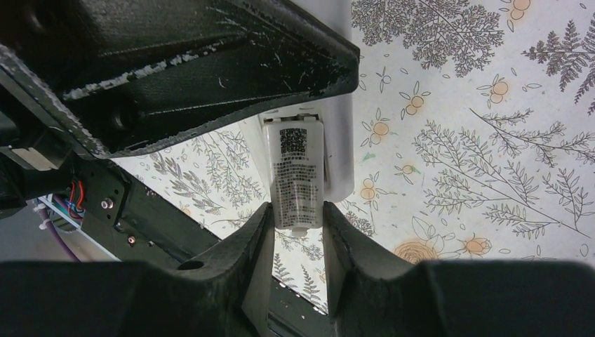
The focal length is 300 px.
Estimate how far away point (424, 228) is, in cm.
27.5
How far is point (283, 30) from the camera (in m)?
0.078
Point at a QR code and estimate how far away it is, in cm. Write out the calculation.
Pixel: (292, 135)
Edge pixels: (281, 141), (306, 141)
Size in pixels = 306 - 281 = 25 px
Physical size ≈ 1.0 cm
Depth = focal length · physical size / size in pixels = 300 · 1.0 / 25 = 12.0 cm
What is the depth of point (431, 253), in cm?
27.8
